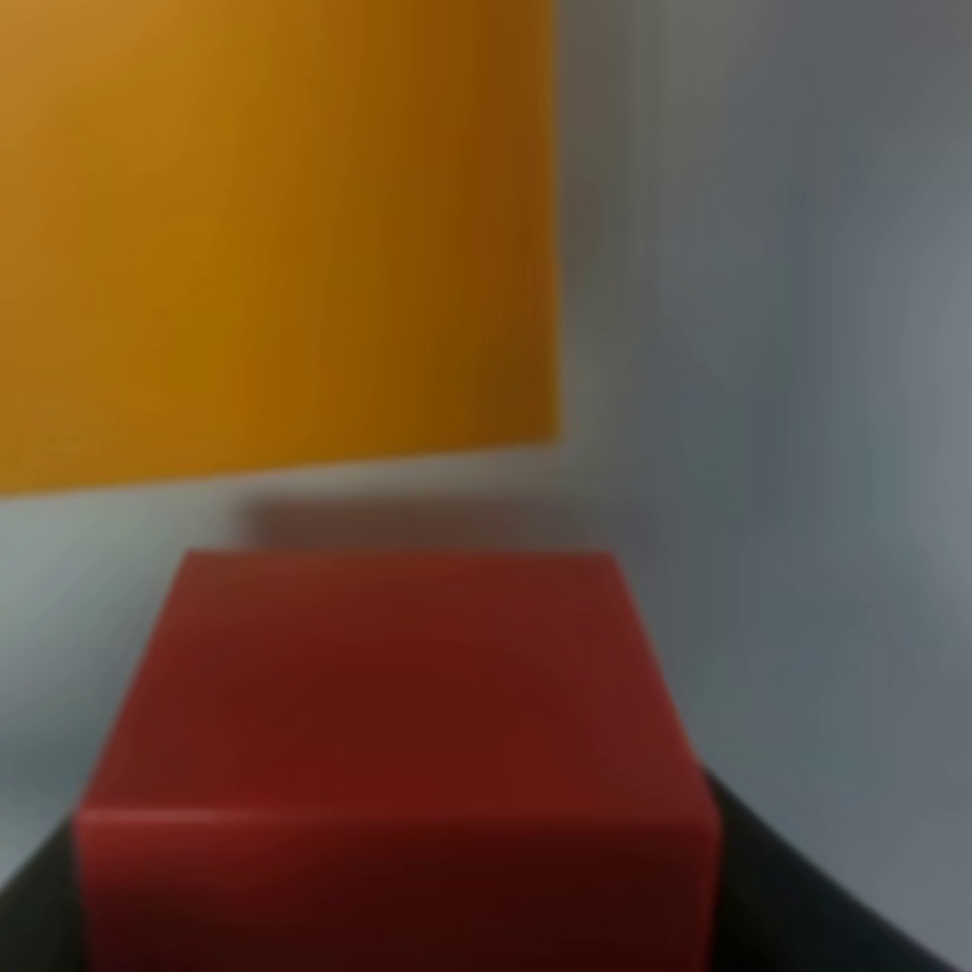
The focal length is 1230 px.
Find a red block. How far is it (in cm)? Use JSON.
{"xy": [383, 760], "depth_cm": 9.1}
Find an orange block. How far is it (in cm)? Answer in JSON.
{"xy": [233, 233], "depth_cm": 8.1}
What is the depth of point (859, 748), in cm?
15.1
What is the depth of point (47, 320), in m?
0.083
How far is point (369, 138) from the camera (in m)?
0.079
